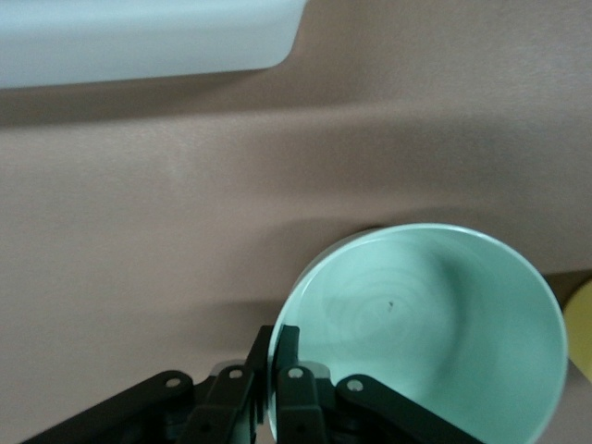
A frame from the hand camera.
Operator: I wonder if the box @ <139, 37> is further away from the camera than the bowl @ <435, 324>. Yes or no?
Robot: No.
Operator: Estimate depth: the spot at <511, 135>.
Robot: Roughly 153 mm.
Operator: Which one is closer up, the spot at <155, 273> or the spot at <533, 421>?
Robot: The spot at <533, 421>.
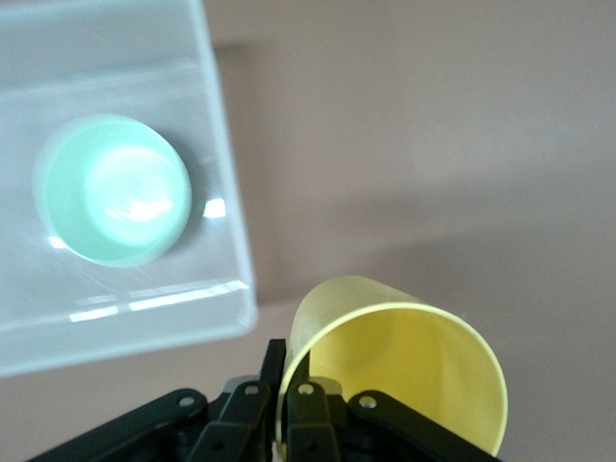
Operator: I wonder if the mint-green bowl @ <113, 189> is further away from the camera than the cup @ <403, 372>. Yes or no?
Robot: Yes.
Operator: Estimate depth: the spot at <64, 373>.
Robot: Roughly 348 mm.
